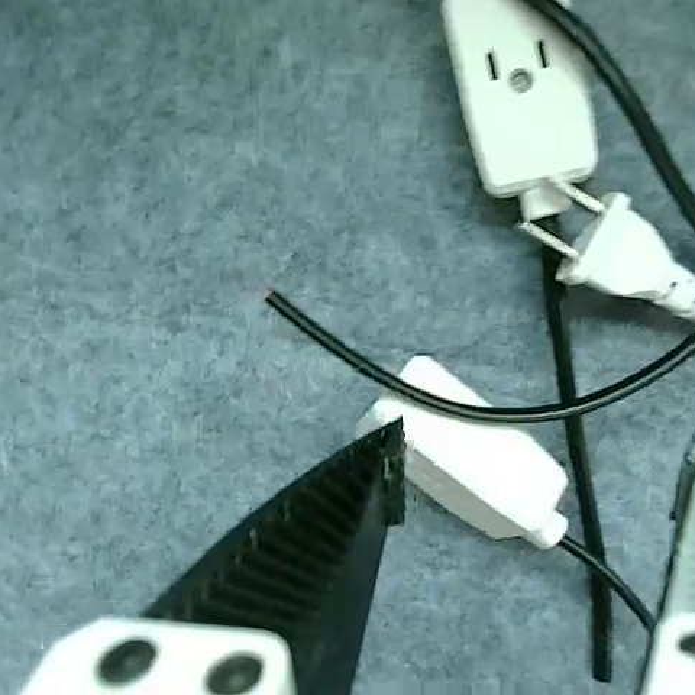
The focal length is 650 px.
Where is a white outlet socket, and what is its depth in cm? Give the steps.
Pixel: (519, 94)
Edge pixels: (463, 115), (588, 89)
Size in the image = sqrt((588 - 463)**2 + (115 - 89)**2) = 128 px
True size ~ 2.9 cm
Distance from the camera = focal length * true size / size in the image = 650 * 2.9 / 128 = 14.7 cm
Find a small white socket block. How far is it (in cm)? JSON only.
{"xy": [474, 464], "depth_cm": 15.8}
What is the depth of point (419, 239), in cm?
17.5
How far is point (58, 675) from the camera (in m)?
0.068
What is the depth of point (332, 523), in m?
0.102
